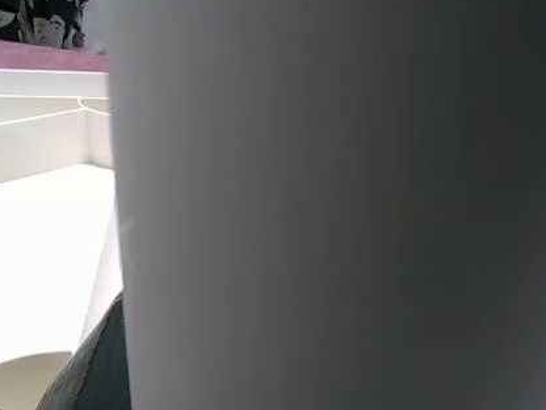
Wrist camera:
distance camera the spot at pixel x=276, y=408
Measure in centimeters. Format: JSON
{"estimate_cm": 5.2}
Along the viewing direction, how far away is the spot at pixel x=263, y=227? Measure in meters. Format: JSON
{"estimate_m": 0.046}
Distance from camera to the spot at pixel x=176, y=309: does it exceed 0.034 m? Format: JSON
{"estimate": true}
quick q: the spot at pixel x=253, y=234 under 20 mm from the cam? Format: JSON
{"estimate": false}
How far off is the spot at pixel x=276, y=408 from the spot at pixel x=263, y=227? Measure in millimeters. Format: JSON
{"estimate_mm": 19}
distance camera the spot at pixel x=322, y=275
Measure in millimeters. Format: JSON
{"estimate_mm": 46}
